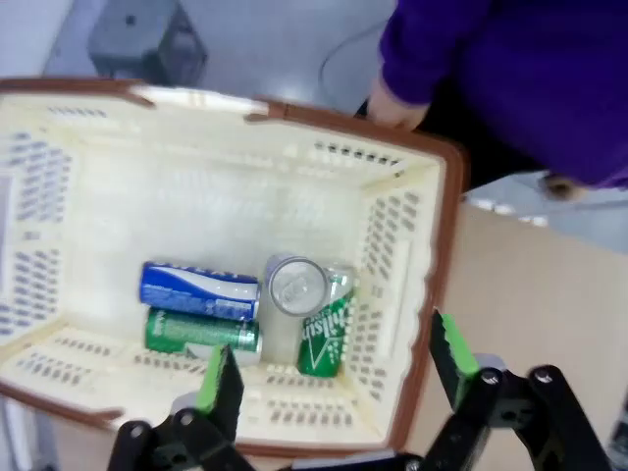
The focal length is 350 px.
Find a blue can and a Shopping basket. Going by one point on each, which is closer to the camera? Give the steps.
Blue can: at (197, 287), depth ≈ 35.9 cm
Shopping basket: at (446, 246), depth ≈ 24.0 cm
Depths: 24.0 < 35.9
Answer: Shopping basket
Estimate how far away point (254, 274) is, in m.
0.417
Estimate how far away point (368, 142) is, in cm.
24.0
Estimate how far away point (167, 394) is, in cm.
27.8
